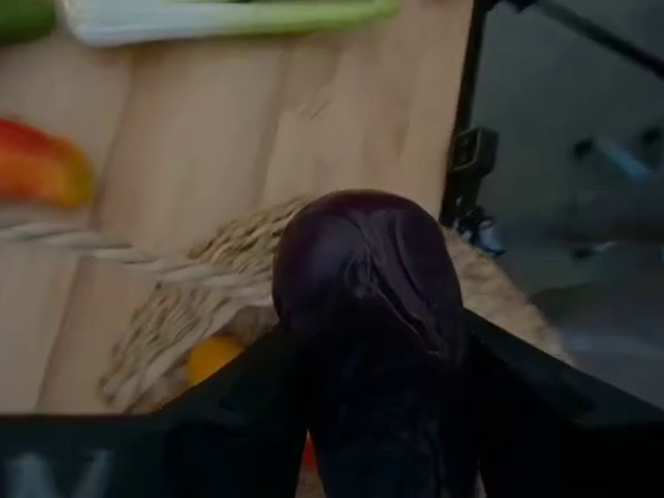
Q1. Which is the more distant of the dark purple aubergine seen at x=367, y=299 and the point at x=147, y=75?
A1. The point at x=147, y=75.

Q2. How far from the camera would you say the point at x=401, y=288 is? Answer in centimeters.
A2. 8.6 centimeters.

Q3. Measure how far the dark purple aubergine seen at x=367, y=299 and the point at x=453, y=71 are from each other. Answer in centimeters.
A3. 51.2 centimeters.

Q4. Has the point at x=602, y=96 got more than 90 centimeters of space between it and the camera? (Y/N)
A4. Y.

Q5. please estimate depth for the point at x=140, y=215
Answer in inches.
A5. 15.8 inches.

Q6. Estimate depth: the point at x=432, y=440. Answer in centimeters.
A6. 8.4 centimeters.

